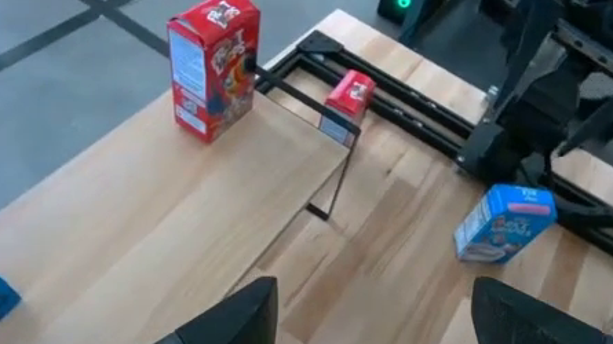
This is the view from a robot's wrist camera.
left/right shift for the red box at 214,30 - left by 11.3 cm
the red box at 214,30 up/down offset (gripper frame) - up by 7.8 cm
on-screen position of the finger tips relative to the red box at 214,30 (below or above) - below
